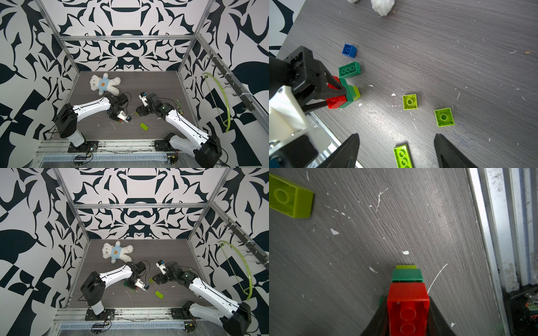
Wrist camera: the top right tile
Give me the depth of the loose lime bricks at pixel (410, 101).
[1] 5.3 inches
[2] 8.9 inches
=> [2] 8.9 inches
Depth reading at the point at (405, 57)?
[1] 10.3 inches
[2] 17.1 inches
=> [1] 10.3 inches
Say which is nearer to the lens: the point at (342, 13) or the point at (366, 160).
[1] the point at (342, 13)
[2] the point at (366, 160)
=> [2] the point at (366, 160)
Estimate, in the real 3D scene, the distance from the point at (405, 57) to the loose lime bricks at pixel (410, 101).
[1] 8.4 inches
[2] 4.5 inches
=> [2] 4.5 inches
